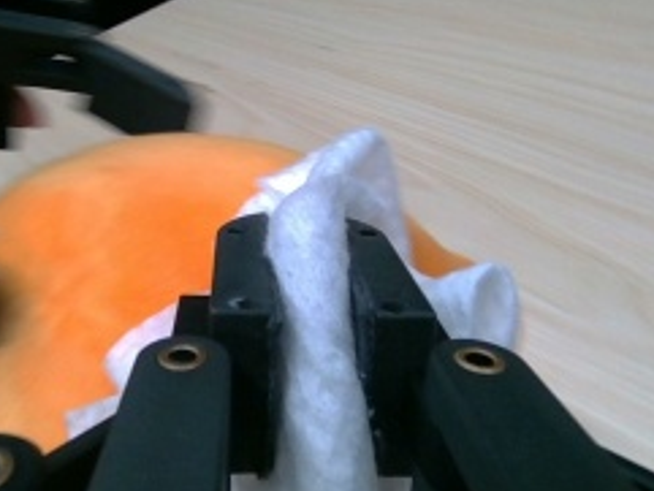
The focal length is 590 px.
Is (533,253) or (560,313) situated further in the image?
(533,253)

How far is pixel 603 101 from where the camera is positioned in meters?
0.30

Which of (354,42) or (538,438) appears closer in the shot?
(538,438)

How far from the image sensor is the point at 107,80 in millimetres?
166

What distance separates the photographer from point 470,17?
400mm

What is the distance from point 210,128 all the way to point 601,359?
23.5 centimetres

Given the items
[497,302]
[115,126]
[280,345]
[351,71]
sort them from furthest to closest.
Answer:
1. [351,71]
2. [115,126]
3. [497,302]
4. [280,345]

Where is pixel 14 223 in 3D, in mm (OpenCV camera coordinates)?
(-62, -4, 108)

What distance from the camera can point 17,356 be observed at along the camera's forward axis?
9.2 centimetres

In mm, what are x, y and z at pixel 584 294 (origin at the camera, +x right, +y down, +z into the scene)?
(87, 16, 218)

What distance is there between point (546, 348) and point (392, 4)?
1.047ft

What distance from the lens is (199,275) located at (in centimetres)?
11.2

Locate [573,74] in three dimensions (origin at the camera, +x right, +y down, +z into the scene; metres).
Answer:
(0.127, -0.090, 0.328)

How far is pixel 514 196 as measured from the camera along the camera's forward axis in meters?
0.26

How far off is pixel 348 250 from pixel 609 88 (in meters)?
0.27

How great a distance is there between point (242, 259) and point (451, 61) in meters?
0.31

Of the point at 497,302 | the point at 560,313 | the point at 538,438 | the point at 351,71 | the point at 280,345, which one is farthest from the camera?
the point at 351,71

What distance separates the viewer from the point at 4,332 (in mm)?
93

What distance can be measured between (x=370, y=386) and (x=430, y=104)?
26.9 centimetres

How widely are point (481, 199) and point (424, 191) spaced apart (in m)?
0.02

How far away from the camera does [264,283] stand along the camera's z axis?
0.08 metres

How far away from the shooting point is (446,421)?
0.07 meters

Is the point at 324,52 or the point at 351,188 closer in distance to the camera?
the point at 351,188
